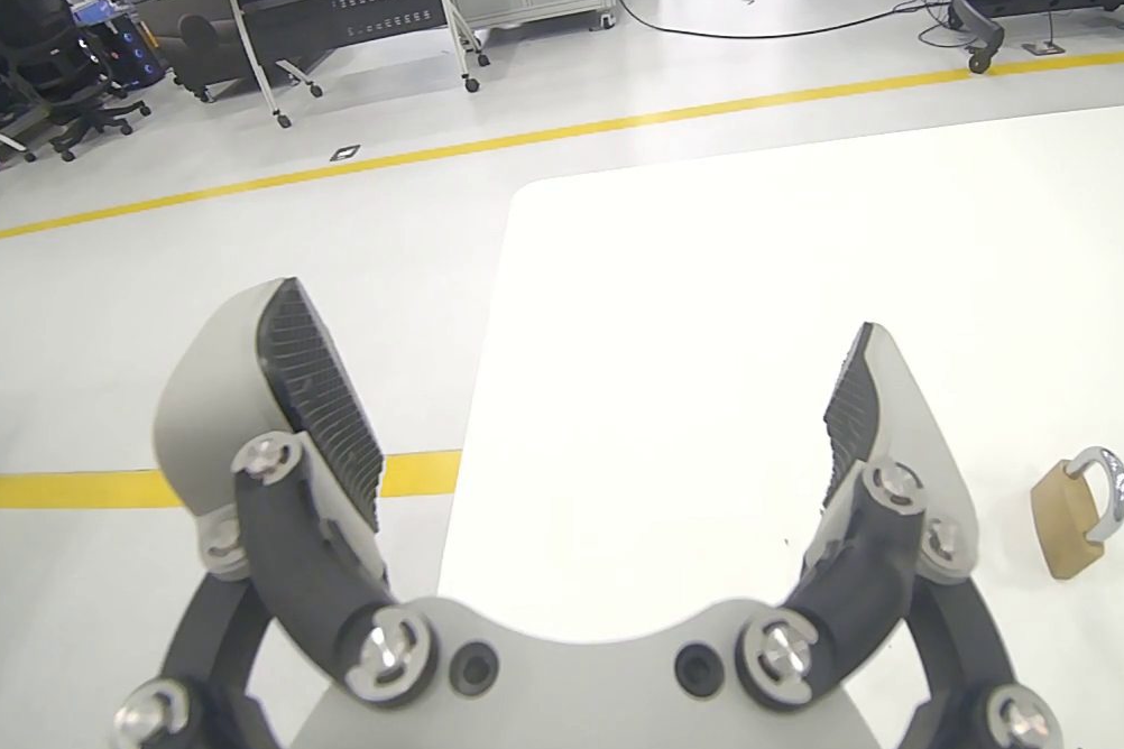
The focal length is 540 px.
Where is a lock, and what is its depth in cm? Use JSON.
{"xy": [1071, 532], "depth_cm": 22.6}
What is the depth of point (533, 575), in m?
0.28
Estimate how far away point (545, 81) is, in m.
2.56
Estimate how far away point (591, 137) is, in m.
2.09
